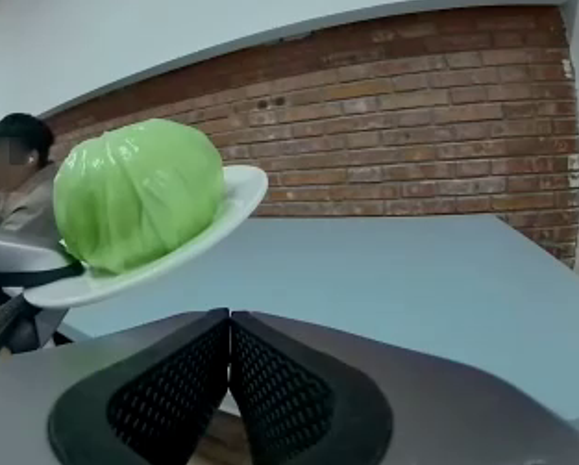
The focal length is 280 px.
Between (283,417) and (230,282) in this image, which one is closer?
(283,417)

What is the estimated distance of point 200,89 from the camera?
3.304 ft

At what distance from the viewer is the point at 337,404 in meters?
0.063

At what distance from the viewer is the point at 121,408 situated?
0.057 meters

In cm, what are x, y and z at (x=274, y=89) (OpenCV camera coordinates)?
(-4.0, -51.8, 93.5)

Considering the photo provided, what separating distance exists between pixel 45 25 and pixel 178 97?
1170 millimetres

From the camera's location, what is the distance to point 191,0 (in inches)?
30.29

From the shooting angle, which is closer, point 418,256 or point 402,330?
point 402,330

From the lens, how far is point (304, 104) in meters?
0.926

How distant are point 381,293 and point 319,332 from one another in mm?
438

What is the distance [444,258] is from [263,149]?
0.703 meters

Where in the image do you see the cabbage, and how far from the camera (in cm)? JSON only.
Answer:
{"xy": [135, 193], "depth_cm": 9.2}

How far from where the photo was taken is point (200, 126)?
1057 mm

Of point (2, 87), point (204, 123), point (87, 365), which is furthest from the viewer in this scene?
point (2, 87)

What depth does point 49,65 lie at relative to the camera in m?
1.046

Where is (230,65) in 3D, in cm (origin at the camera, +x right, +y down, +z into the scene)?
(-21.5, -64.9, 94.6)

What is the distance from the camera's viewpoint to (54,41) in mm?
988

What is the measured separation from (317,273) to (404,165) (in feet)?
1.737
